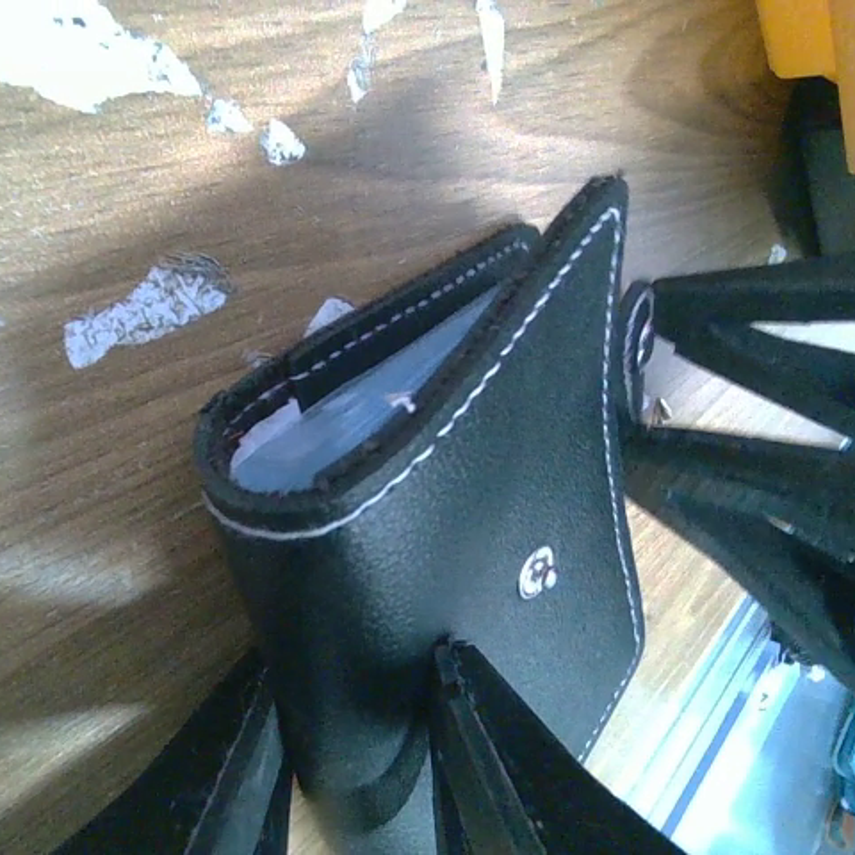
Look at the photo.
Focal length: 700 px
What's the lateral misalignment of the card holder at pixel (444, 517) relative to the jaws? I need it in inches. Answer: 0.4 to the right
